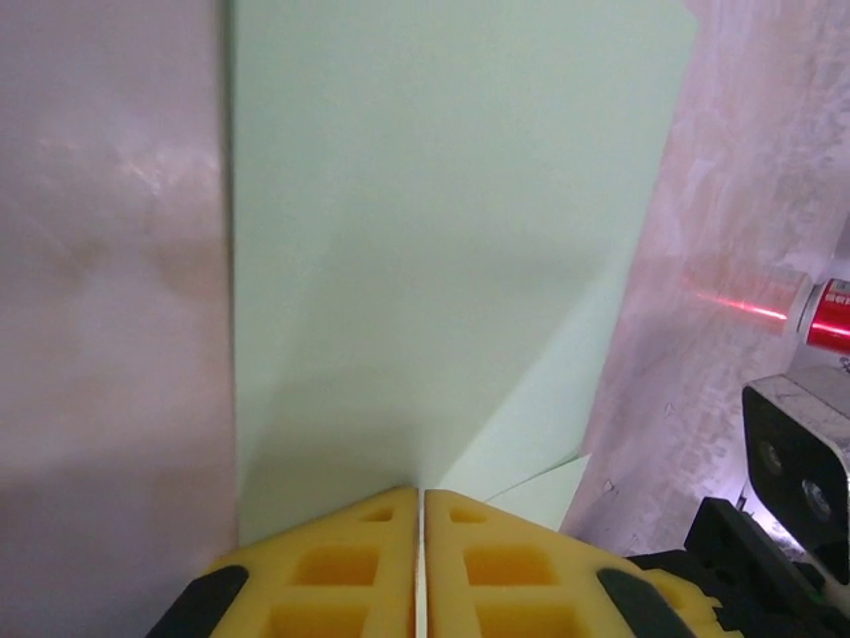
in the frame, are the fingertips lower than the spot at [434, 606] no
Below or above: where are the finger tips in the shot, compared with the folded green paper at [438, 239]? below
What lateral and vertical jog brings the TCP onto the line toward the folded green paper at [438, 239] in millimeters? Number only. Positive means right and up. (+3, +49)
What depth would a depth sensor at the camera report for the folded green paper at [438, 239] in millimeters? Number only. 78
